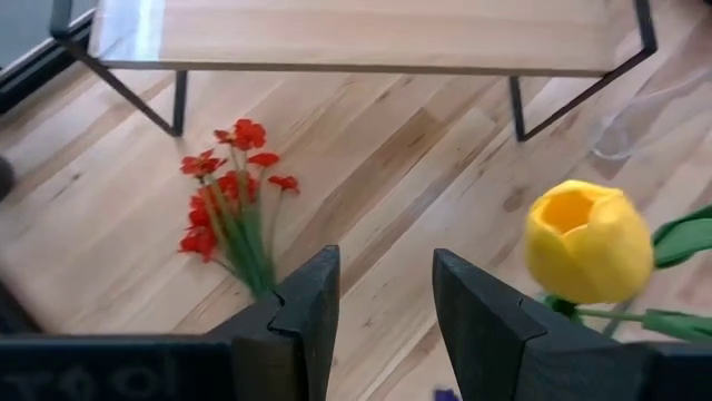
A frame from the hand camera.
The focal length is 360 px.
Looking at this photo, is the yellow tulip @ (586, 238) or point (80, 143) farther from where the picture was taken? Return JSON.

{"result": "point (80, 143)"}

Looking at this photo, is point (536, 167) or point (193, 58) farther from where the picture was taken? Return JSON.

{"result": "point (536, 167)"}

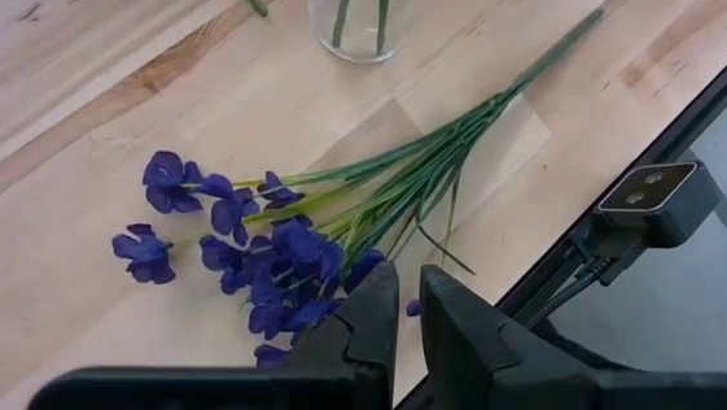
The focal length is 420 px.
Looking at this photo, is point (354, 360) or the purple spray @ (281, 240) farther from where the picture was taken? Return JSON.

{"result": "purple spray @ (281, 240)"}

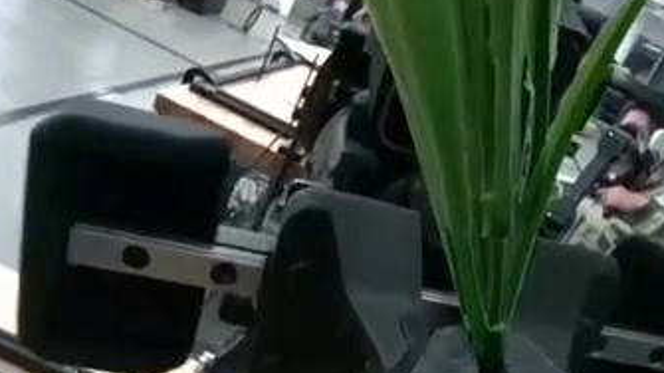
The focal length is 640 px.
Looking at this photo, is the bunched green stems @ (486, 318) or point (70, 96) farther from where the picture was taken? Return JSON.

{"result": "point (70, 96)"}

